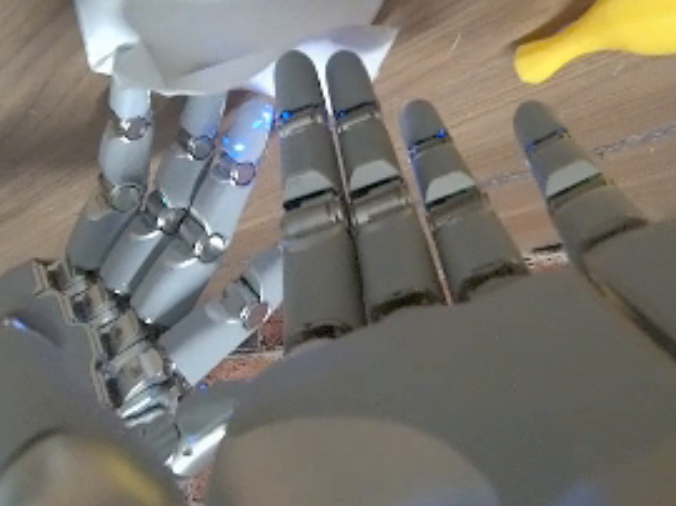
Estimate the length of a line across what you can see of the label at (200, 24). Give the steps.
Actual size ≈ 11.1 cm
Edge pixels: (77, 13), (391, 42)
Apparent size = sqrt((391 - 77)^2 + (42 - 13)^2) = 315 px
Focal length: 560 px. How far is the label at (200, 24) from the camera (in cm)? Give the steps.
Depth = focal length * actual size / apparent size = 560 * 11.1 / 315 = 19.7 cm
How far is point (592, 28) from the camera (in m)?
0.196
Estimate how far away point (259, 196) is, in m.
0.378
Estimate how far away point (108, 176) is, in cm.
21.4
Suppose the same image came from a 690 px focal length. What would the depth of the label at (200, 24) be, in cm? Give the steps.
Depth = focal length * actual size / apparent size = 690 * 11.1 / 315 = 24.3 cm
